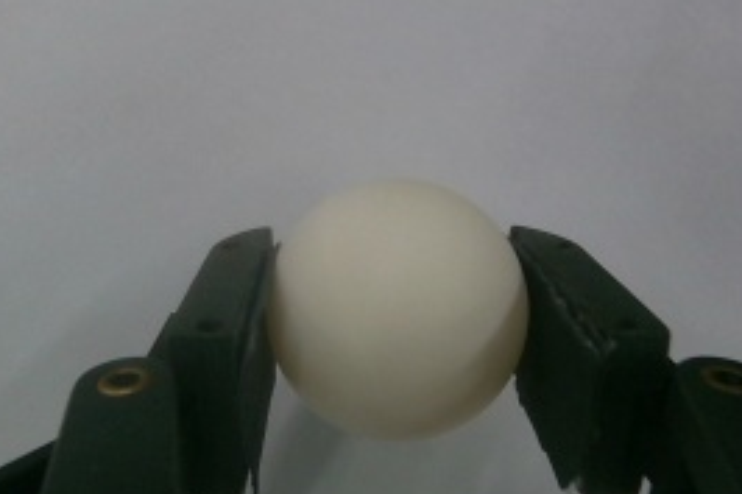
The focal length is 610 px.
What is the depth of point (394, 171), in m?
0.172
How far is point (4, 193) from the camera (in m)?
0.152
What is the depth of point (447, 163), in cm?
17.6
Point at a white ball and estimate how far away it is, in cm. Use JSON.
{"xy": [400, 300], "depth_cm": 6.9}
